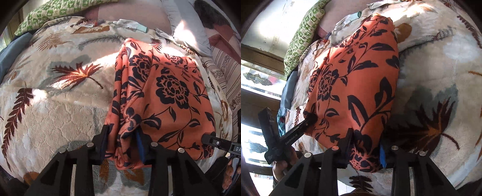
Measured point to point, the fleece blanket near (60, 113) and the spot at (121, 159) are 4.5 inches apart.
The spot at (48, 142) and the spot at (119, 78) are 5.9 inches apart.
Measured from the camera, the fleece blanket near (60, 113) is 4.9 inches away.
Along the camera's viewing axis, the spot at (48, 142) is 4.0 inches out.
Between the spot at (124, 29) and the spot at (119, 78), the greater distance from the camera belongs to the spot at (124, 29).
distance from the spot at (72, 115) to the spot at (115, 130) is roughly 2.9 inches
The range from the camera to the spot at (115, 130) is 4.1 inches.
